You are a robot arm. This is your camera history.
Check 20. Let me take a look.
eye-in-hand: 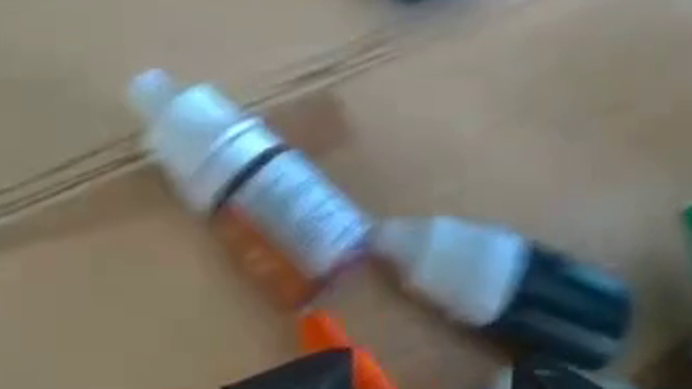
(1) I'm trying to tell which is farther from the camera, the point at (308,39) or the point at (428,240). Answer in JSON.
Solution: {"result": "point at (308,39)"}
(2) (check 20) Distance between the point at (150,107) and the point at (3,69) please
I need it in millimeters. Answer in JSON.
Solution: {"result_mm": 32}
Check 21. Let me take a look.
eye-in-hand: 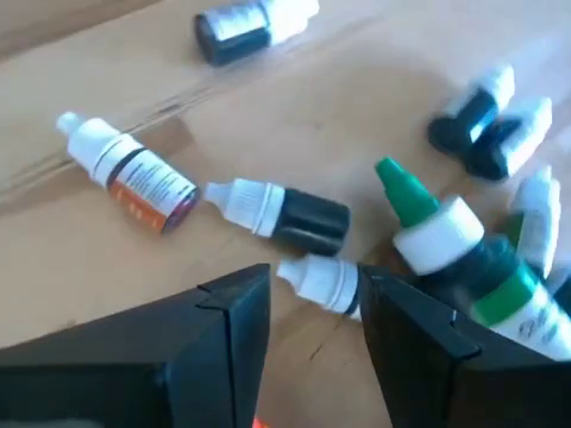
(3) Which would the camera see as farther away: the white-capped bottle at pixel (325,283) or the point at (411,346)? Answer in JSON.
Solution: {"result": "white-capped bottle at pixel (325,283)"}
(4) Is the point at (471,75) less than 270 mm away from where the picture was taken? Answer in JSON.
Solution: {"result": true}
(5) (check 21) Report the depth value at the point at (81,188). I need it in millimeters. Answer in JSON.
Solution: {"result_mm": 130}
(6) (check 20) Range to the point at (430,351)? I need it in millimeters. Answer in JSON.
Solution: {"result_mm": 131}
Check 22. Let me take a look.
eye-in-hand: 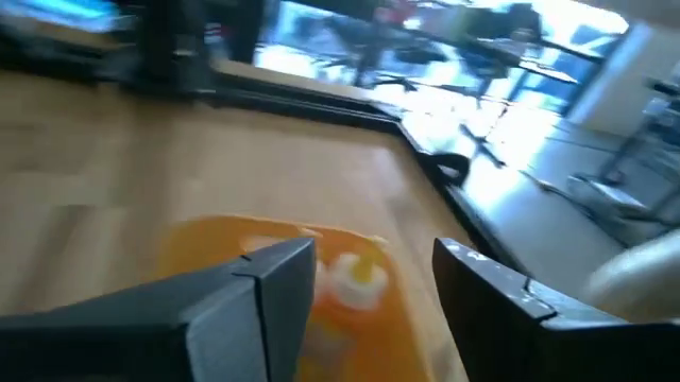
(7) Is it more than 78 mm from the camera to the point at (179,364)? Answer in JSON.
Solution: {"result": false}
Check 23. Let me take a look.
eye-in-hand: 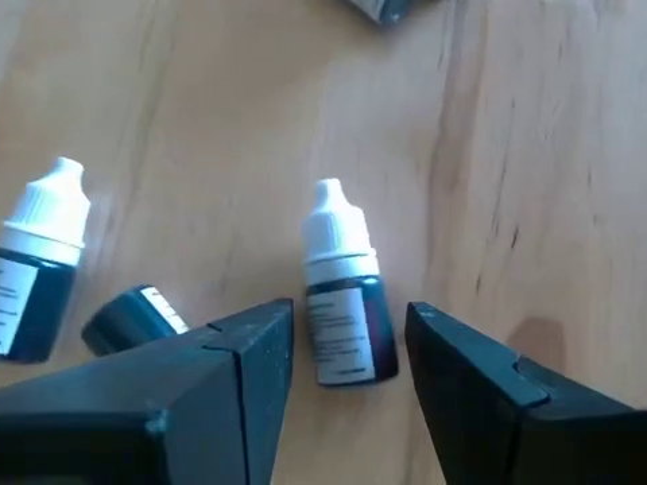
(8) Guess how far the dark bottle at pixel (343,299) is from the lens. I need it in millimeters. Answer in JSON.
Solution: {"result_mm": 97}
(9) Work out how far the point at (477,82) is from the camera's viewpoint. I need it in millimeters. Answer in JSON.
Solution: {"result_mm": 123}
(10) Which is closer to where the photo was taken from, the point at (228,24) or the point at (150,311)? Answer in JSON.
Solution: {"result": "point at (150,311)"}
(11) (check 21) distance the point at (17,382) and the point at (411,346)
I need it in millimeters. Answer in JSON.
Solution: {"result_mm": 63}
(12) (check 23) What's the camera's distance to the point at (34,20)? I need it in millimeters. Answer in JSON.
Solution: {"result_mm": 120}
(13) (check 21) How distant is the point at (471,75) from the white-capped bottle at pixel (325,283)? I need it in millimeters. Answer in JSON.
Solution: {"result_mm": 130}
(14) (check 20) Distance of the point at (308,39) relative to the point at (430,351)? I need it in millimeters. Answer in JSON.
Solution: {"result_mm": 69}
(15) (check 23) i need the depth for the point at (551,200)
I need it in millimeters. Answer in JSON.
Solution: {"result_mm": 118}
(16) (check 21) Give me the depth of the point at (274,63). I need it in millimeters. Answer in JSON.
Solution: {"result_mm": 159}
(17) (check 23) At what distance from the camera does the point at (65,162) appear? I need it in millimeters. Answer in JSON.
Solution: {"result_mm": 105}
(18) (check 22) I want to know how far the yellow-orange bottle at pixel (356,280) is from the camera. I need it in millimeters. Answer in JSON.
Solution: {"result_mm": 179}
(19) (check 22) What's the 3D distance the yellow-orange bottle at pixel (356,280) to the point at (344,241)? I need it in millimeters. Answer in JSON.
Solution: {"result_mm": 54}
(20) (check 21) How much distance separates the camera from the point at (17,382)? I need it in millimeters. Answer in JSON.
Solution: {"result_mm": 36}
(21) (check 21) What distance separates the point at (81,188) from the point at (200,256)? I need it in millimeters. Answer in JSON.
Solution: {"result_mm": 46}
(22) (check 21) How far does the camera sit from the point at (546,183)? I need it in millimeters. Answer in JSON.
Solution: {"result_mm": 158}
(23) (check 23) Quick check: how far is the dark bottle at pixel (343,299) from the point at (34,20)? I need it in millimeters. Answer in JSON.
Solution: {"result_mm": 115}
